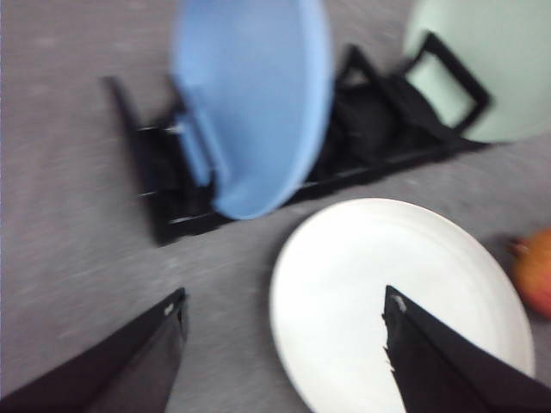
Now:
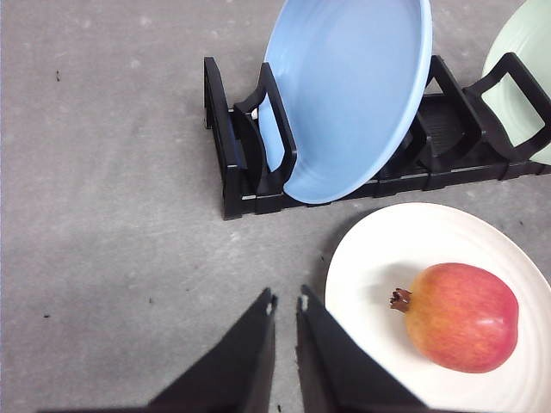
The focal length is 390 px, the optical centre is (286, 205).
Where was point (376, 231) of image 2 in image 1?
[319, 234]
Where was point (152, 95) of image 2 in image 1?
[64, 121]
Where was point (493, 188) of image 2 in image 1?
[435, 173]
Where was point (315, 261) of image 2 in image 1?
[261, 277]
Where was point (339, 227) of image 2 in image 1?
[282, 237]
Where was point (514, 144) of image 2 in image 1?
[450, 126]
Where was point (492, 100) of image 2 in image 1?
[421, 81]
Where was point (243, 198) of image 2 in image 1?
[173, 222]
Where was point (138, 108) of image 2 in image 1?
[49, 138]
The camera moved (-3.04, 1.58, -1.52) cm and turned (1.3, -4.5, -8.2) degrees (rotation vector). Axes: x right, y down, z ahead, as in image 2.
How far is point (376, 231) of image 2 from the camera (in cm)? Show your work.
Same point in image 1: (319, 234)
Lens distortion: small
With the camera's turn undone = (319, 234) rotated by (-1.3, 4.5, 8.2) degrees = (345, 250)
Disparity in x = 345 - 376 = -31 px
Pixels from centre = 345 - 286 = 59 px
Depth = (focal length · move right - pixels from centre · move ahead) / disparity = (390 · (-3.04) - 59 · (-1.52)) / (-31) = (-1185.6 - (-89.68)) / (-31) = -1095.92 / (-31) = 35.4 cm
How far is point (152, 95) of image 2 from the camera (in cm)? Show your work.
Same point in image 1: (64, 121)
Lens distortion: small
With the camera's turn undone = (64, 121) rotated by (-1.3, 4.5, 8.2) degrees = (117, 106)
Disparity in x = 117 - 152 = -35 px
Pixels from centre = 117 - 286 = -169 px
Depth = (focal length · move right - pixels from centre · move ahead) / disparity = (390 · (-3.04) - (-169) · (-1.52)) / (-35) = (-1185.6 - 256.88) / (-35) = -1442.48 / (-35) = 41.2 cm
